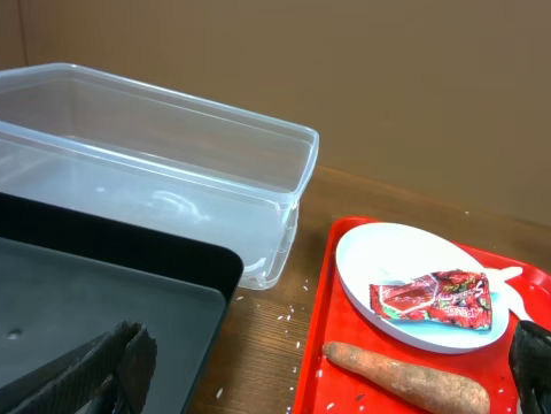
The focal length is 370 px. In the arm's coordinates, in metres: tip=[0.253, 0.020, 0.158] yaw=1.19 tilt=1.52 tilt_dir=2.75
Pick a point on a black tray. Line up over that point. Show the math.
Black tray: pixel (79, 311)
Where the gripper would land: below the image
Offset right in the image ≈ -0.149 m
Offset up in the image ≈ 0.136 m
Image right, in the arm's axes = (cos(yaw), sin(yaw)) = (cos(1.19), sin(1.19)) = (0.372, 0.928)
Image up, in the arm's axes = (-sin(yaw), cos(yaw)) = (-0.928, 0.372)
Move = offset right × image right + offset up × image up = -0.149 × (0.372, 0.928) + 0.136 × (-0.928, 0.372) = (-0.182, -0.088) m
Goal = tip + move = (0.253, 0.020) + (-0.182, -0.088) = (0.071, -0.068) m
Distance to move = √((-0.182)² + (-0.088)²) = 0.202 m
Lined up already (within 0.02 m)? 0.202 ≥ 0.02, so no
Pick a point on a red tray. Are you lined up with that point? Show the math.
Red tray: pixel (316, 344)
Where the gripper would land: below the image
Offset right in the image ≈ 0.030 m
Offset up in the image ≈ 0.138 m
Image right, in the arm's axes = (cos(yaw), sin(yaw)) = (cos(1.19), sin(1.19)) = (0.372, 0.928)
Image up, in the arm's axes = (-sin(yaw), cos(yaw)) = (-0.928, 0.372)
Move = offset right × image right + offset up × image up = 0.030 × (0.372, 0.928) + 0.138 × (-0.928, 0.372) = (-0.117, 0.079) m
Goal = tip + move = (0.253, 0.020) + (-0.117, 0.079) = (0.136, 0.099) m
Distance to move = √((-0.117)² + 0.079²) = 0.141 m
Lined up (within 0.02 m)? 0.141 ≥ 0.02, so no
